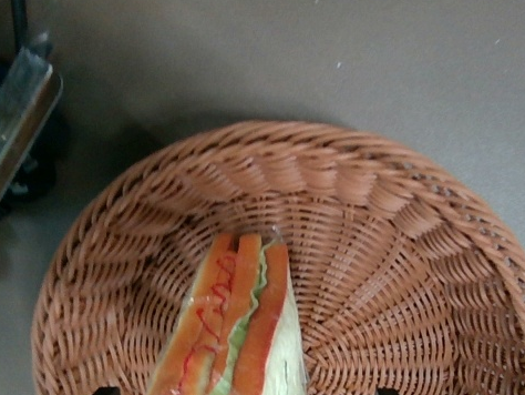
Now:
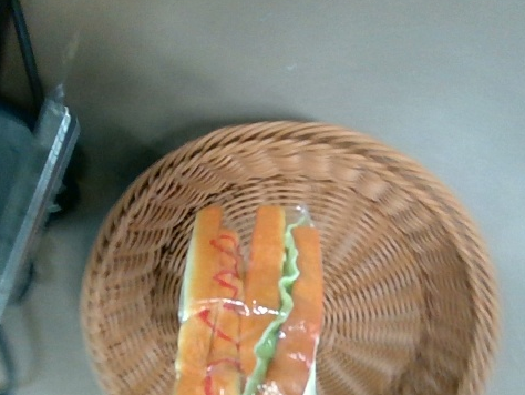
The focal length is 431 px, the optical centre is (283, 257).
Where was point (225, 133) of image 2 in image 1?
[249, 129]
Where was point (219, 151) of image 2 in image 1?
[239, 150]
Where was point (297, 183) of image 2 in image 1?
[323, 204]
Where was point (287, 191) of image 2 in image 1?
[310, 212]
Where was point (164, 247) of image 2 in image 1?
[149, 258]
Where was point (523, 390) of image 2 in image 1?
out of view
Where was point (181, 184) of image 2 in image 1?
[183, 184]
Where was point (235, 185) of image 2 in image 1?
[248, 196]
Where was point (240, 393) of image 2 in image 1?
moved
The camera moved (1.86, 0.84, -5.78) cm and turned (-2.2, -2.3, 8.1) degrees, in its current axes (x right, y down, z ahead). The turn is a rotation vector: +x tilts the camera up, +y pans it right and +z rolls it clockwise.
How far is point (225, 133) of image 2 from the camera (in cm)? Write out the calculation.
In image 1: (249, 129)
Lens distortion: small
Corrected for the turn = (249, 129) rotated by (2.2, 2.3, -8.1) degrees = (247, 116)
Parallax in x = 247 - 225 = 22 px
Pixels from centre = 247 - 283 = -36 px
Depth = (focal length × move right - pixels from centre × move ahead) / parallax = (431 × 1.86 - (-36) × (-5.78)) / 22 = (801.66 - 208.08) / 22 = 593.58 / 22 = 27.0 cm
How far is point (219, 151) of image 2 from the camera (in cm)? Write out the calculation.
In image 1: (239, 150)
Lens distortion: small
Corrected for the turn = (239, 150) rotated by (2.2, 2.3, -8.1) degrees = (240, 139)
Parallax in x = 240 - 219 = 21 px
Pixels from centre = 240 - 283 = -43 px
Depth = (focal length × move right - pixels from centre × move ahead) / parallax = (431 × 1.86 - (-43) × (-5.78)) / 21 = (801.66 - 248.54) / 21 = 553.12 / 21 = 26.3 cm
